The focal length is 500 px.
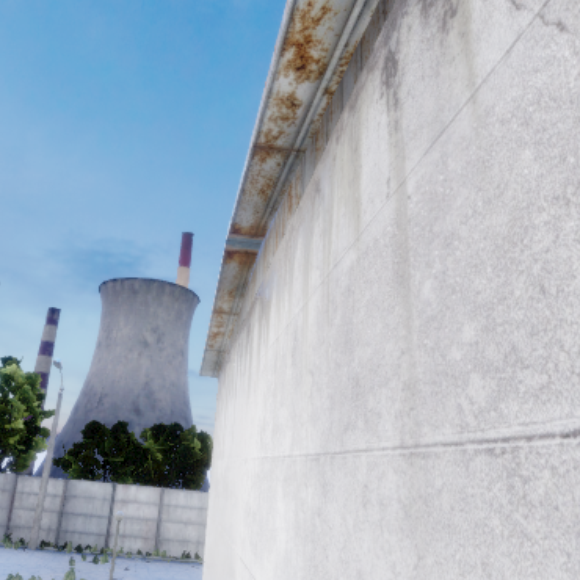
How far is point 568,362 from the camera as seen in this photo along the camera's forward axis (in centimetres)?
157

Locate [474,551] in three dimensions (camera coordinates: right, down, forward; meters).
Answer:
(0.63, 0.92, 1.90)

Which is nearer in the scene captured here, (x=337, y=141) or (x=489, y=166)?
(x=489, y=166)

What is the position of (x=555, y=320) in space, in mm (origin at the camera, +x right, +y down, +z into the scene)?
(764, 90, 1638)

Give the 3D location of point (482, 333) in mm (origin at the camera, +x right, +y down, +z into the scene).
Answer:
(685, 158, 1996)

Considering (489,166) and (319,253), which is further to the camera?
(319,253)

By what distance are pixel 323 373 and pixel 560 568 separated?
2.54m

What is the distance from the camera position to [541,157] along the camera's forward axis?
178cm

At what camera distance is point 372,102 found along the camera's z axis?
11.6ft

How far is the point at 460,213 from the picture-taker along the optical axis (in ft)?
7.37

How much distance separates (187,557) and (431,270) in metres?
31.1

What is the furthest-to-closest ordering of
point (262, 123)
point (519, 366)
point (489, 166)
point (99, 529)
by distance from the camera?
point (99, 529) > point (262, 123) > point (489, 166) > point (519, 366)

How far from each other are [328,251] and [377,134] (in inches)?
44.9

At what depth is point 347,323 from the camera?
140 inches

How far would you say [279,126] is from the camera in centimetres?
515

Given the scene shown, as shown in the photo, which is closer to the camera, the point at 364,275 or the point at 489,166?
the point at 489,166

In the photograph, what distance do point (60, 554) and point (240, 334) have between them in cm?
2330

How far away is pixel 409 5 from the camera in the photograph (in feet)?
10.0

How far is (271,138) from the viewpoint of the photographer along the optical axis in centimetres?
538

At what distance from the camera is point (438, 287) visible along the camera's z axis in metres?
2.36

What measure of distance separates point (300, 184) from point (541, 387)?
442 cm

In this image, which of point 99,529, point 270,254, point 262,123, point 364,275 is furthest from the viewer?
point 99,529

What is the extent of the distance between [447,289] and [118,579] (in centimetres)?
2493
